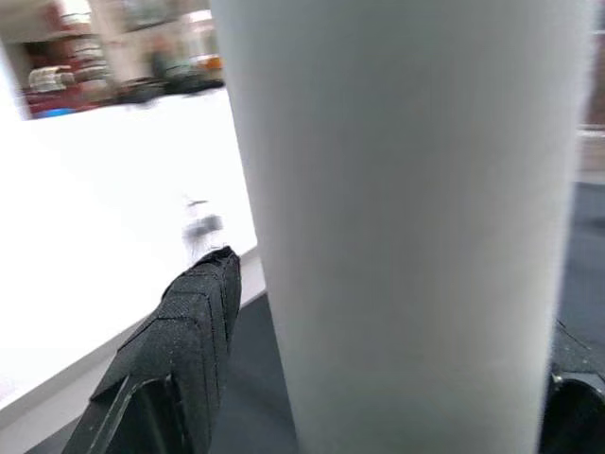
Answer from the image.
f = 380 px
Q: Camera-to-spot at [402, 401] range?
A: 5.6 centimeters
Q: Depth of the spot at [212, 279] from the viewer?
A: 8.3 centimeters
Q: The spot at [422, 41] to the spot at [212, 279], how far?
A: 6.2 centimeters
